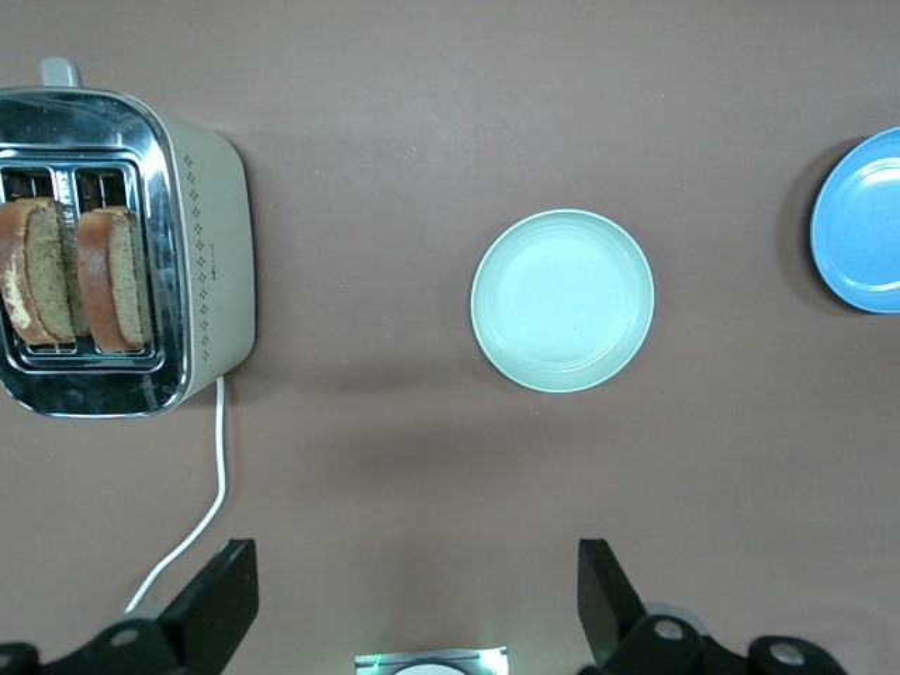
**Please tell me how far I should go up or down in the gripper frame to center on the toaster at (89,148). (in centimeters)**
up by 18.3 centimeters

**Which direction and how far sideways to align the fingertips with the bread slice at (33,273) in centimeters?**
left by 27.9 centimeters

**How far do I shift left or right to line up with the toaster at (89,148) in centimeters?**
left by 25.4 centimeters

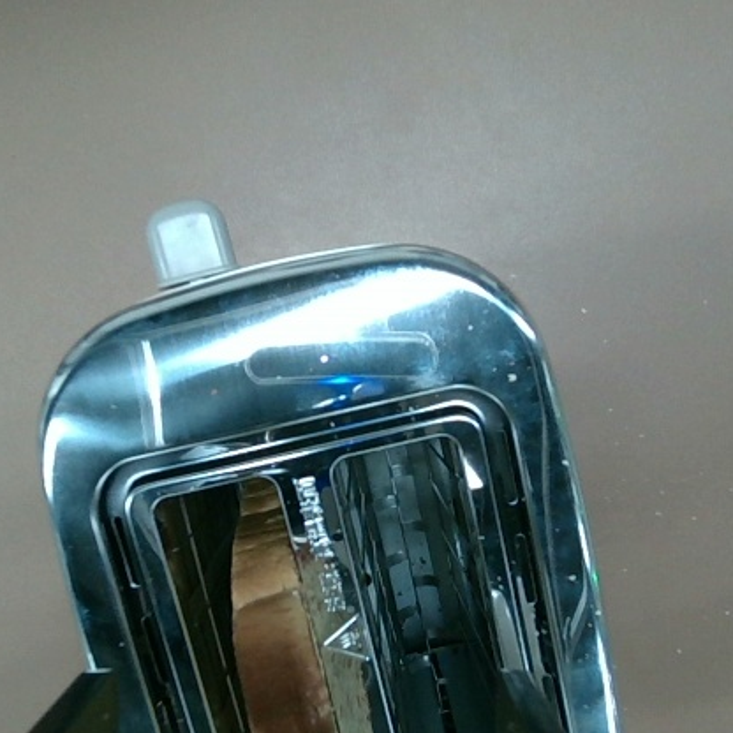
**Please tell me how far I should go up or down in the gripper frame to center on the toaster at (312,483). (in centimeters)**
up by 4.5 centimeters

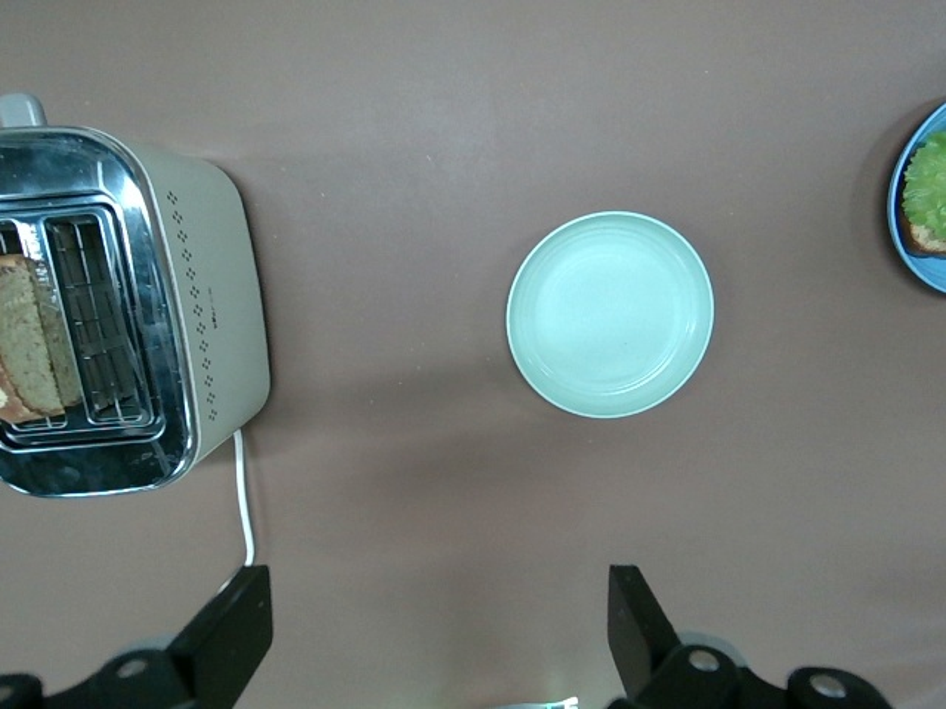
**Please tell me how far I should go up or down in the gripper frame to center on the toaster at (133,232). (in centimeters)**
up by 12.7 centimeters

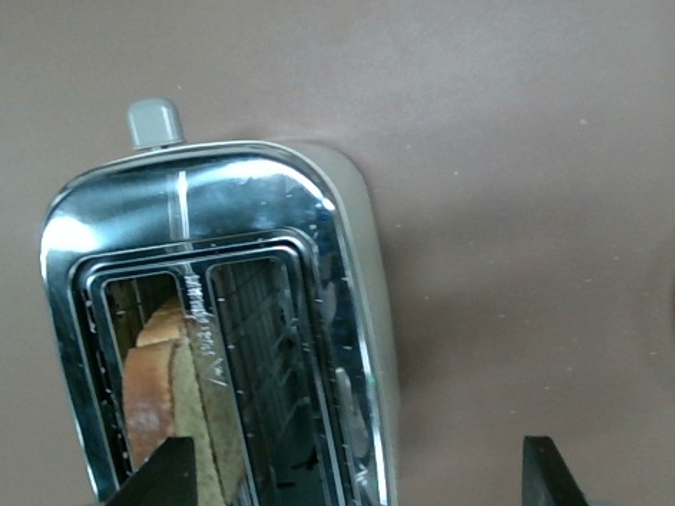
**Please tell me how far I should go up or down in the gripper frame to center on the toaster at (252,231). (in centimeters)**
up by 5.7 centimeters

